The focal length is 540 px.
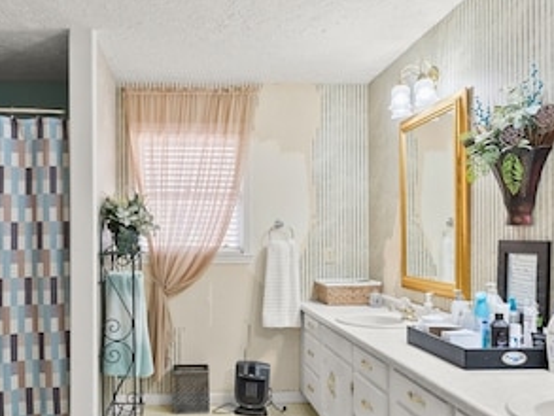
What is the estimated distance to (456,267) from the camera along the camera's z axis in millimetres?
3078

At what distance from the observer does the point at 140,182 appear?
13.7 feet

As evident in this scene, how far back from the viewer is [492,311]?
2.42 m

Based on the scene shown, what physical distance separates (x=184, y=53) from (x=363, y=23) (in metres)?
1.17

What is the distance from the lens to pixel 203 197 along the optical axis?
4228 millimetres

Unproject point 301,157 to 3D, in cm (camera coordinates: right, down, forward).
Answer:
(17, -39, 446)

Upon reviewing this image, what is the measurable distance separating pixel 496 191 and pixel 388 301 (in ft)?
4.42

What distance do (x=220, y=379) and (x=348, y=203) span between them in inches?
68.9

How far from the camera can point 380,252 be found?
421 centimetres

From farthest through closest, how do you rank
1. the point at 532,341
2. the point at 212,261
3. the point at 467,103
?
the point at 212,261 > the point at 467,103 > the point at 532,341

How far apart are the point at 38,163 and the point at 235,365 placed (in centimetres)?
217

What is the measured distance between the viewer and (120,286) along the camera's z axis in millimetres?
3555

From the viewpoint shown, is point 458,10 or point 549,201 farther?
point 458,10

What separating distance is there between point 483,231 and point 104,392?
2689 millimetres

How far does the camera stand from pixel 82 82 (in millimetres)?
3159

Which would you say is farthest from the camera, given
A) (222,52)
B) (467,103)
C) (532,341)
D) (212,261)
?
(212,261)

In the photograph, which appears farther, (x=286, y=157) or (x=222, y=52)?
(x=286, y=157)

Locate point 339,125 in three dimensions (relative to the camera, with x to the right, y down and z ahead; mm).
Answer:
(475, -655, 4526)

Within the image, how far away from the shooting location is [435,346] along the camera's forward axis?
2.36 meters

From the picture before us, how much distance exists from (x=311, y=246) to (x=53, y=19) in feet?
8.22

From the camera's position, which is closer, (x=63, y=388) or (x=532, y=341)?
(x=532, y=341)

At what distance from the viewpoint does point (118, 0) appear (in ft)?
9.14

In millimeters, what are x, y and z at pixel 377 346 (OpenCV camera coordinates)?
(447, 646, 2557)
